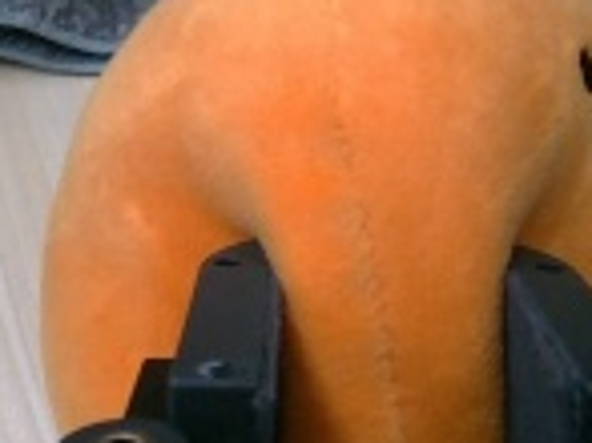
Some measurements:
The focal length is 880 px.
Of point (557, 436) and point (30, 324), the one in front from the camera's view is point (557, 436).
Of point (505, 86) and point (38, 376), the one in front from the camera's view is point (505, 86).
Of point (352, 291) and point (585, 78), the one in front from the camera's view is point (352, 291).
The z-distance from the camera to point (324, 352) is 9 centimeters.
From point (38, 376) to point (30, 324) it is 2 centimeters.
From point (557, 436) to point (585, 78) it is 6 centimeters.
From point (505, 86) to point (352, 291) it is 3 centimeters.
